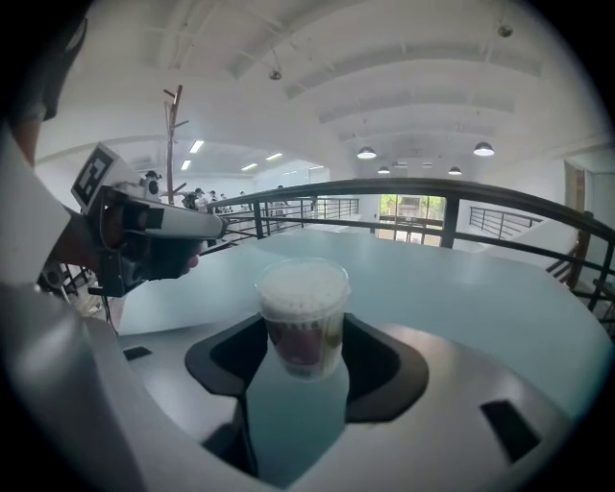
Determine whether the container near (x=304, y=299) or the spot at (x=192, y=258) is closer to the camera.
The container near (x=304, y=299)
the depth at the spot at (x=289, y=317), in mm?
About 68 mm
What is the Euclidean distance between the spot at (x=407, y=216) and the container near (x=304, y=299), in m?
About 7.300 m
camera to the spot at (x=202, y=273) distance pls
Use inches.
About 13.8 in
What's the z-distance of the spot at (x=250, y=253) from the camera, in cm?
About 49.4 cm
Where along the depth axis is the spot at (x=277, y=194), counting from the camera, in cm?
About 110.3 cm
